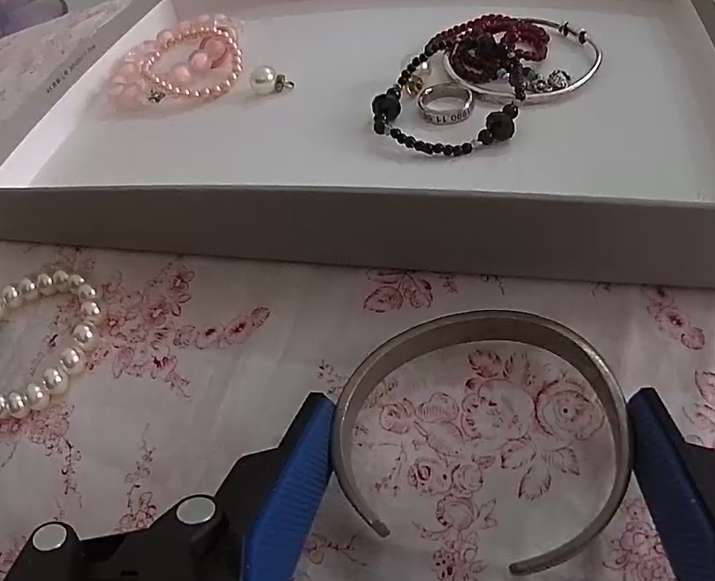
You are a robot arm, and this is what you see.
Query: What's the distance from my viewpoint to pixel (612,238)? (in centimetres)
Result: 12.2 centimetres.
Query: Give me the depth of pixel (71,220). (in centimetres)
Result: 18.4 centimetres.
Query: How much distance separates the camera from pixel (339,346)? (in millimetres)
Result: 150 millimetres.
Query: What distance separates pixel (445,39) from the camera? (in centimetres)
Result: 23.2 centimetres.
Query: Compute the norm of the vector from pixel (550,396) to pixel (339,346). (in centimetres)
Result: 5.8 centimetres.
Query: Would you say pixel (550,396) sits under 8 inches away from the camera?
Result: Yes.
